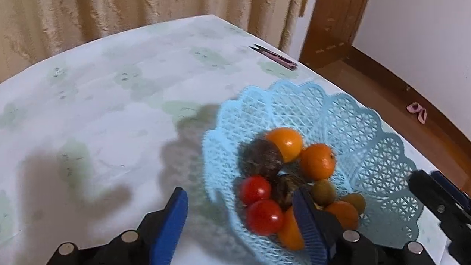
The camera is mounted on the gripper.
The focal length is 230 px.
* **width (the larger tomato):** 0.03 metres
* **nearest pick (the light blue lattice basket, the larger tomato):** the larger tomato
